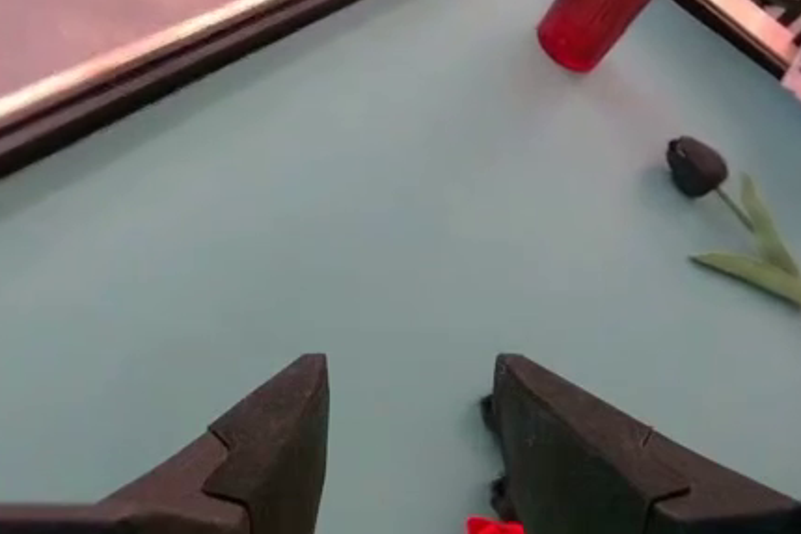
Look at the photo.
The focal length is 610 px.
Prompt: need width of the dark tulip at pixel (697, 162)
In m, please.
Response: Something like 0.047 m.

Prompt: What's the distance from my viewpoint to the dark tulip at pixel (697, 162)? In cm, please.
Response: Roughly 43.4 cm from the viewpoint.

